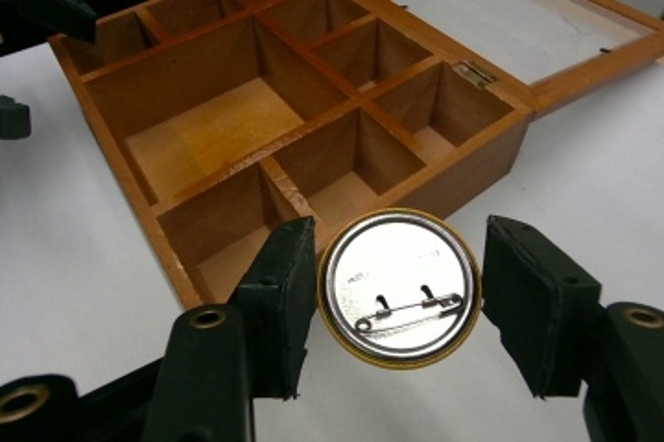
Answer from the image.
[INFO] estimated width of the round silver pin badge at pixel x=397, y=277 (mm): 36
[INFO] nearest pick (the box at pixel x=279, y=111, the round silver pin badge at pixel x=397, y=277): round silver pin badge
